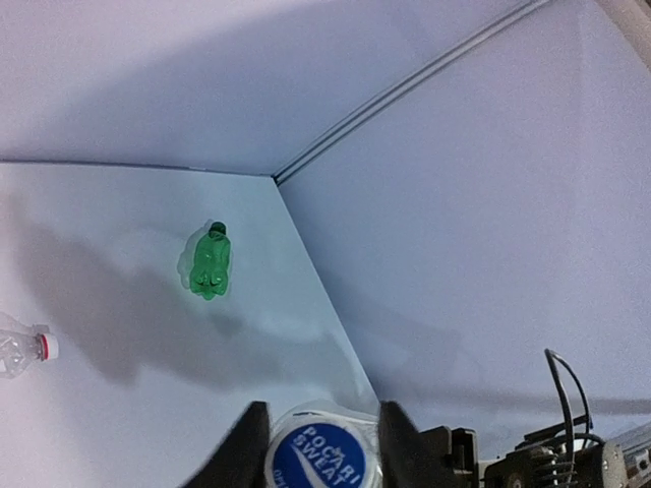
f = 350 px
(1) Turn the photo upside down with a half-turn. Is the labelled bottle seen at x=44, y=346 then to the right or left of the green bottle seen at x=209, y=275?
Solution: Right.
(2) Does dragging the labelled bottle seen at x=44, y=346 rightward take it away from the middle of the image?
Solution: No.
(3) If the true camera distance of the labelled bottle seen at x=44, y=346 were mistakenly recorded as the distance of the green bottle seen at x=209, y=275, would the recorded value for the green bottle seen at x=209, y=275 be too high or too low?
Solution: Too low.
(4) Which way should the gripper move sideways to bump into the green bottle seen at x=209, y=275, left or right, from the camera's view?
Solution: Left.
